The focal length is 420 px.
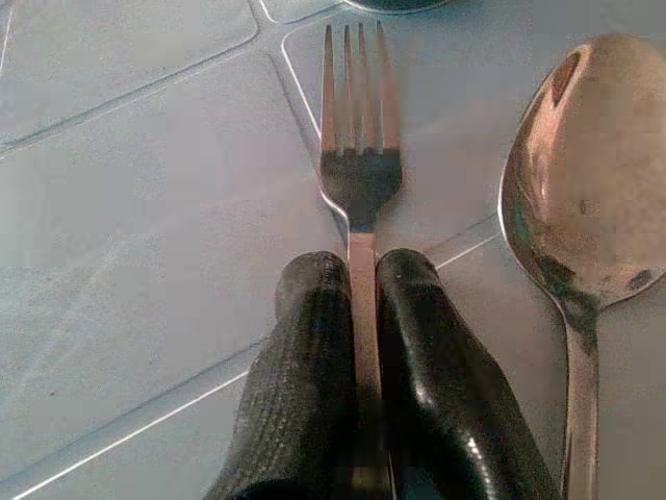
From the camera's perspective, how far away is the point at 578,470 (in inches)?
3.35

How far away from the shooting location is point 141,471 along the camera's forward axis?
0.10m

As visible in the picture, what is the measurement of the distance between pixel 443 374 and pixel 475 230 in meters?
0.06

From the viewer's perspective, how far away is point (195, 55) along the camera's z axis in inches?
5.50

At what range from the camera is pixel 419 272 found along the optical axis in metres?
0.08

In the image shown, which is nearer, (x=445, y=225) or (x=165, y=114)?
(x=445, y=225)

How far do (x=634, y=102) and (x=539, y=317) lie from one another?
0.197 ft

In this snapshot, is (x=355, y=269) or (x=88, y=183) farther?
(x=88, y=183)

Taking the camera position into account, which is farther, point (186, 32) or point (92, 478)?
point (186, 32)

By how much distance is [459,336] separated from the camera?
0.07m

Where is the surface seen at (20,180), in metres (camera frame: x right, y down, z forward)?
(-0.097, -0.019, 0.132)

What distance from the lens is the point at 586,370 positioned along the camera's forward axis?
3.71 inches

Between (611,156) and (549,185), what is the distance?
16mm

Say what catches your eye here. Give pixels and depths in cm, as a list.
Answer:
- spoon [583,199]: 10.6 cm
- fork [359,166]: 11.9 cm

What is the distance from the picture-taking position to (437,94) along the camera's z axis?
0.13 m

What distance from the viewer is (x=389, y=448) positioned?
7.2 centimetres

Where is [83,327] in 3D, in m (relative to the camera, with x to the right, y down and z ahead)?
(-0.066, 0.023, 0.113)

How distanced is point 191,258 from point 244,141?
0.130 feet
